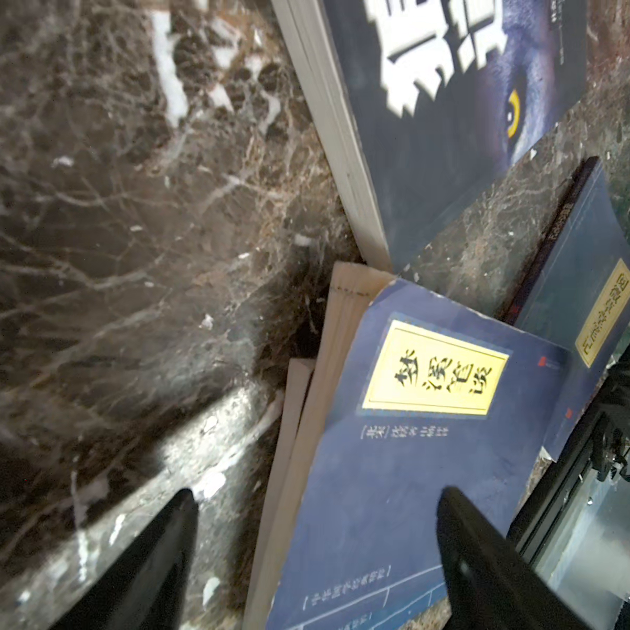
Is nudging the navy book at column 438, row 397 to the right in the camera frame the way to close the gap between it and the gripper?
No.
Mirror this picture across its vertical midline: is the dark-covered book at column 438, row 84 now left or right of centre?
Left.
